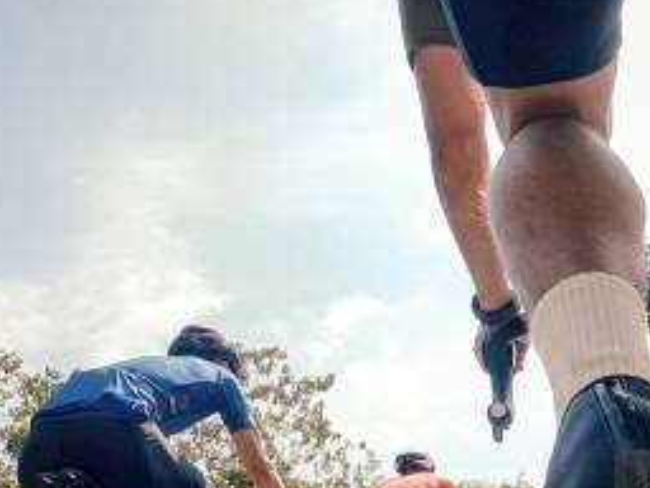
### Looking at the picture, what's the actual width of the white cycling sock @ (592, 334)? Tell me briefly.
Approximately 9 cm.

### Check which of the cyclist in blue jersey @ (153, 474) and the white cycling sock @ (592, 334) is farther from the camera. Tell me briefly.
Farther: the cyclist in blue jersey

